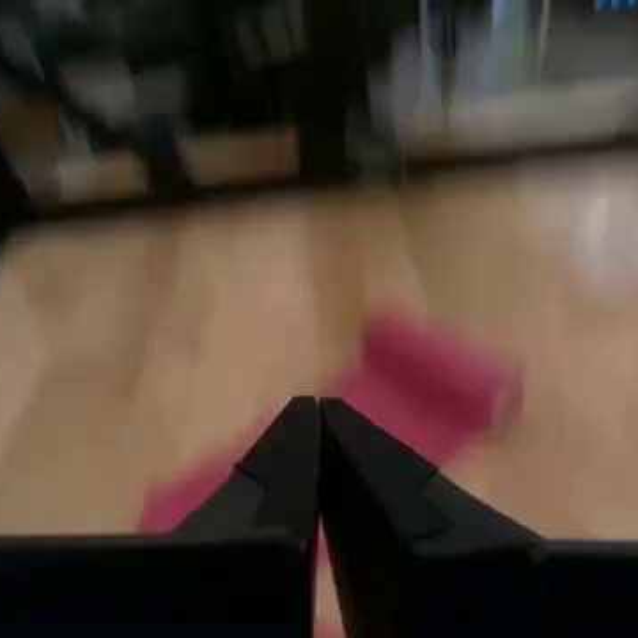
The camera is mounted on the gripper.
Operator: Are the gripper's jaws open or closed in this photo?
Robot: Closed, tips together
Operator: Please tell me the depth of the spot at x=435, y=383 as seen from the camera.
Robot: 349 mm
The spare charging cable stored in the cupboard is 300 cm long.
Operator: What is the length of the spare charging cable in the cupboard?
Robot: The spare charging cable is 300 cm long.
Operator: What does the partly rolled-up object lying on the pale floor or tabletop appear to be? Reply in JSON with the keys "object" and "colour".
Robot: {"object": "partly rolled strip of material", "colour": "pink"}
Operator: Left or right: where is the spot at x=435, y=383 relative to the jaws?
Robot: right
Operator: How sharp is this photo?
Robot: The photo is very blurry, so the scene lacks fine detail.
